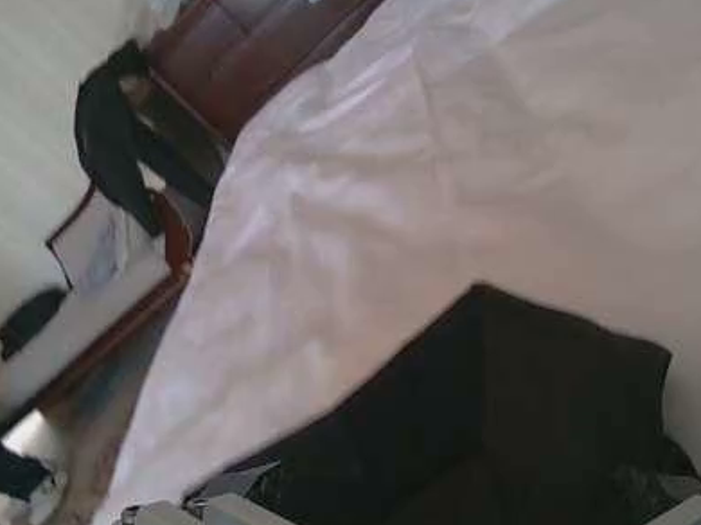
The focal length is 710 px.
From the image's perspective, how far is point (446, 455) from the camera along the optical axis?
272 mm

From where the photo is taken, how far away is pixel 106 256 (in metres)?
3.111

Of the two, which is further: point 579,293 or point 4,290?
point 4,290

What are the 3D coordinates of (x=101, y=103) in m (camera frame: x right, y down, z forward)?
(-0.857, -0.548, 2.576)

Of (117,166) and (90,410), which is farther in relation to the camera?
(90,410)

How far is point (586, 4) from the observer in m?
0.603

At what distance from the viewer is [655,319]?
294mm

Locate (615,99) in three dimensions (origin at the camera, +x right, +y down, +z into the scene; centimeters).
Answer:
(17.0, -10.4, 44.4)

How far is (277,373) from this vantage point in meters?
0.522

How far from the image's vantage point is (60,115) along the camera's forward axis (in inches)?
135.28

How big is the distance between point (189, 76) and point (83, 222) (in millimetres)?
1104

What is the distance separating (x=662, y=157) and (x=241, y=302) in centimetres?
45.3

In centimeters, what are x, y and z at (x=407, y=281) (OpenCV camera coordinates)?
(3.9, 1.3, 47.3)

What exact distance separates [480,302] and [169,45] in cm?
275.3

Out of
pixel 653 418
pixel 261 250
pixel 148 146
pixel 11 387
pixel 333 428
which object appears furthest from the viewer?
pixel 11 387

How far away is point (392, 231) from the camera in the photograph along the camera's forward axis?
55.4cm

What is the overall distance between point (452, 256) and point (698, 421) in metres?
0.225

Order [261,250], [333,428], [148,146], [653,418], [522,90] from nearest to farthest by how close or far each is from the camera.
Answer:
[653,418], [333,428], [522,90], [261,250], [148,146]

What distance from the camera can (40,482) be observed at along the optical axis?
3019 mm

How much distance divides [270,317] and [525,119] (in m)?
0.270

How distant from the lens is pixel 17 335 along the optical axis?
12.236 feet

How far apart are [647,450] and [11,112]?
368.6 cm

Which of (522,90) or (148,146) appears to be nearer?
(522,90)
